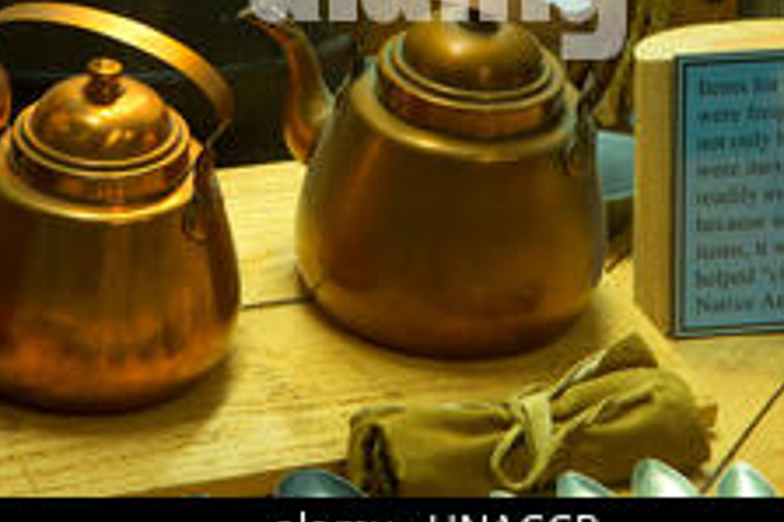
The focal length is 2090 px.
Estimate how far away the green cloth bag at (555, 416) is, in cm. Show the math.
Opposite edges: (346, 449), (714, 409)
Actual size ≈ 21.7 cm
Size in the image = √((714 - 346)² + (449 - 409)²) = 370 px
Depth = focal length × actual size / size in the image = 2090 × 21.7 / 370 = 122.6 cm
